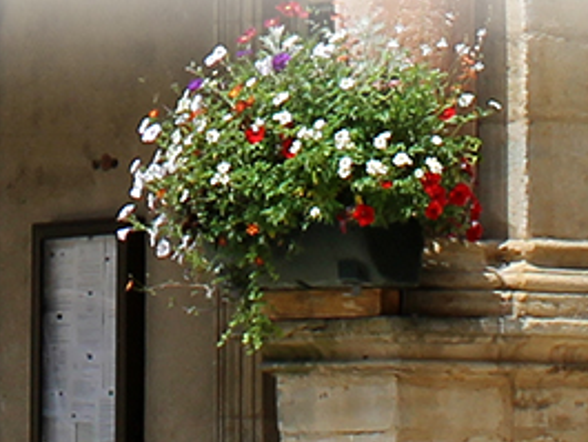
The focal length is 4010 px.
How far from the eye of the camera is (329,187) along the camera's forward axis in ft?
25.0

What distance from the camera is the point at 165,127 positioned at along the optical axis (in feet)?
26.5

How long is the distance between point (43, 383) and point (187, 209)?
18.0ft

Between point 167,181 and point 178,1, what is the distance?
197 inches

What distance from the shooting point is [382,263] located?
25.1 feet

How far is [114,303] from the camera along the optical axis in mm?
13227

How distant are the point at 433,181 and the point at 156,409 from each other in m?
5.52

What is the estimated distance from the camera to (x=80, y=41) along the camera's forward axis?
13256 mm

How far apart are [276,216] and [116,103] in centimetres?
550

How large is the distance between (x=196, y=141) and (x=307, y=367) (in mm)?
499

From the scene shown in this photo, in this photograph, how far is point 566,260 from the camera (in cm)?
788

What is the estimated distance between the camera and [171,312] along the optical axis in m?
13.0

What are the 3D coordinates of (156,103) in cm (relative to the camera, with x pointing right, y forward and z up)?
(-44, 1281, 37)

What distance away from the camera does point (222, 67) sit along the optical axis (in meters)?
8.07

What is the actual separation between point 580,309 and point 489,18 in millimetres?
604

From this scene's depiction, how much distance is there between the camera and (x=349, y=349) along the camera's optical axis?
774cm

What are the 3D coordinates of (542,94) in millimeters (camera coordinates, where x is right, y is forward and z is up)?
(474, 7853, 244)

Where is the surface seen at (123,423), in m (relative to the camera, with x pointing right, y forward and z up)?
(-0.56, 13.10, -0.66)
